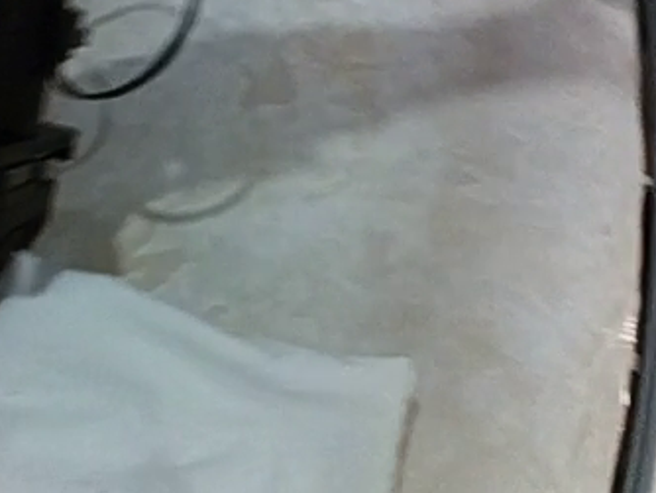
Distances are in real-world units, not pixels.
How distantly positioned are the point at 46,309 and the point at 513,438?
0.611ft

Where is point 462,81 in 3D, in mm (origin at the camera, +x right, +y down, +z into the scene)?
(70, -82, 330)

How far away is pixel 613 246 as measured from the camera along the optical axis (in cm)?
28.9

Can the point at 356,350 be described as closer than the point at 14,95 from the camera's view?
No

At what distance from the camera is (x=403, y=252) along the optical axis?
27.6 centimetres

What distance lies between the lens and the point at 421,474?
231mm

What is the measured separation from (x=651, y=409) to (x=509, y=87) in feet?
0.565

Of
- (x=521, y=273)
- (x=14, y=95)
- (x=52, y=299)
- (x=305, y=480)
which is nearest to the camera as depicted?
(x=14, y=95)

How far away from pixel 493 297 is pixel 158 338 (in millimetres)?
135

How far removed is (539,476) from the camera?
23.4 centimetres

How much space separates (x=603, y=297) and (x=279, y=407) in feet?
0.479

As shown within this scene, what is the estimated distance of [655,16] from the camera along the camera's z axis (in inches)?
15.10

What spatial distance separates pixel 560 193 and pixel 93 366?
0.217 m

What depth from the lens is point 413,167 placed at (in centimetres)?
29.9

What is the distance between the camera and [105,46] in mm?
319

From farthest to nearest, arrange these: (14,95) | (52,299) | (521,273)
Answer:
(521,273), (52,299), (14,95)

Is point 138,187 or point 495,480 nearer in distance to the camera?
point 495,480

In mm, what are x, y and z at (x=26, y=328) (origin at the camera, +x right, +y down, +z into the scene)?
(-115, 33, 239)

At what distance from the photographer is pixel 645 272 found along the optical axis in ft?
0.943

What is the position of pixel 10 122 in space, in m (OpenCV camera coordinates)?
(-0.097, -0.038, 0.186)

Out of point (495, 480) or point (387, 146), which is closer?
point (495, 480)

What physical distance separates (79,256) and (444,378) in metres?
0.152

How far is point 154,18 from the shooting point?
1.091 feet
